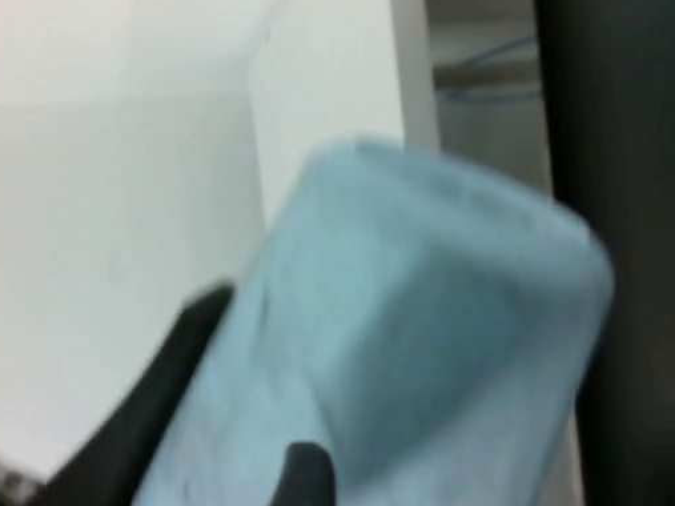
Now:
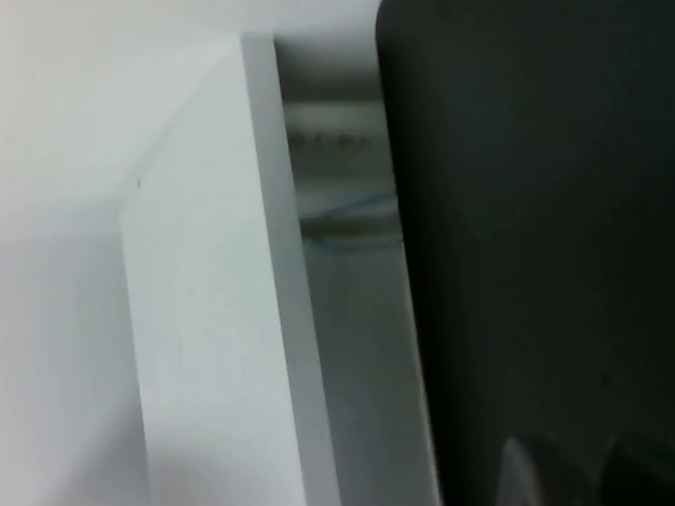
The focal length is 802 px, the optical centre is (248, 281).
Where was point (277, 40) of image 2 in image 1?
out of view
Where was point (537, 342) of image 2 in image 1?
[669, 182]
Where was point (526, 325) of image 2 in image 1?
[660, 165]
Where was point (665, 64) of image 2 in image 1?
out of view
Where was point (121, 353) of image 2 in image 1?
[253, 215]
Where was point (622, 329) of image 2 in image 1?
out of view
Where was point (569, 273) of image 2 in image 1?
out of view
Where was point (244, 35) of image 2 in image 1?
out of view
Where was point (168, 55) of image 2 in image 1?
out of view
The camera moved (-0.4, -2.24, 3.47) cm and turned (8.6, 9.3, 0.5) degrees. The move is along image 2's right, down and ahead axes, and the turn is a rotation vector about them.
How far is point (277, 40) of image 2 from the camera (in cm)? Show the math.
In image 1: out of view, so can't triangulate
Estimated depth ≈ 71.1 cm
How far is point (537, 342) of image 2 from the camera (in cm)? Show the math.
In image 1: (669, 182)
Lens distortion: small
Without the rotation = (669, 182) rotated by (-8.6, -9.3, -0.5) degrees = (512, 303)
Parallax in y = 303 - 342 = -39 px
Pixels from centre = 303 - 281 = 22 px
Depth = (focal length * move down - pixels from centre * move ahead) / parallax = (802 * (-2.24) - 22 * 3.47) / (-39) = (-1796.48 - 76.34) / (-39) = -1872.82 / (-39) = 48.0 cm
